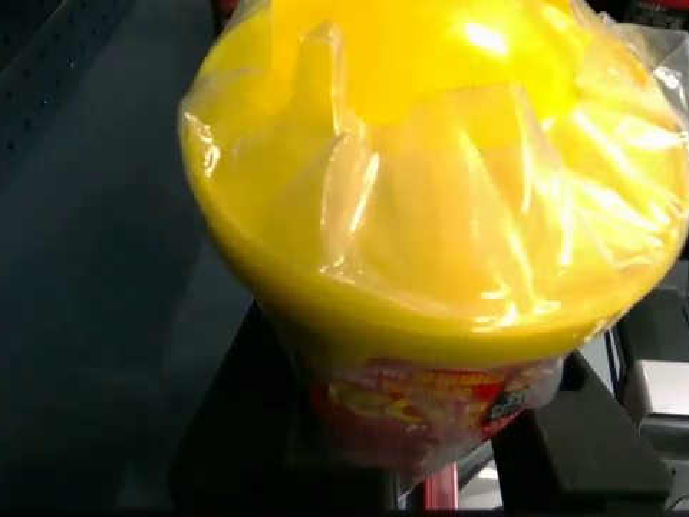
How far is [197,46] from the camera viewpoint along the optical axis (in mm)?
437

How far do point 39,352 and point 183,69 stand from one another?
26.6 centimetres

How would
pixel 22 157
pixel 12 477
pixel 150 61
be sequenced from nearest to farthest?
pixel 12 477 < pixel 22 157 < pixel 150 61

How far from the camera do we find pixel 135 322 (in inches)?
10.65

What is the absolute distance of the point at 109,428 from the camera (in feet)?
0.774

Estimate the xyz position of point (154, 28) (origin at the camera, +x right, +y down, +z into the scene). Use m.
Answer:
(-0.182, -0.220, 0.458)

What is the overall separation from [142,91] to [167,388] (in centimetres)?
26.6

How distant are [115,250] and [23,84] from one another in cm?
16.4

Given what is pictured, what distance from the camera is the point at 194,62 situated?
423mm

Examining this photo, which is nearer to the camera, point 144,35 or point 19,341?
point 19,341

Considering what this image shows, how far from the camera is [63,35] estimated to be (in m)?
0.393

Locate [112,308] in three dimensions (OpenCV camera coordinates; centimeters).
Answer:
(-13.4, 2.9, 27.6)

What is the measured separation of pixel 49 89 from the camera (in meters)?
0.380

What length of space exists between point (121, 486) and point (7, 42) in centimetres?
31.5

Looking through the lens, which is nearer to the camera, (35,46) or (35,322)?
(35,322)

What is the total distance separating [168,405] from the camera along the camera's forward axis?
243 mm

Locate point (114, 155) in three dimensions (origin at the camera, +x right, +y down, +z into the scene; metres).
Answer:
(-0.170, -0.075, 0.352)

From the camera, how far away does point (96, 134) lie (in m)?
0.368

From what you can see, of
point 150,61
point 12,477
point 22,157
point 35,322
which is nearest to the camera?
point 12,477

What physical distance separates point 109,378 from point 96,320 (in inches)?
1.51

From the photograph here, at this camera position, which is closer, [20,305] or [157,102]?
[20,305]

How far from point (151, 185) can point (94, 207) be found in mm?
39

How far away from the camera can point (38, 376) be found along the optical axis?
9.91 inches
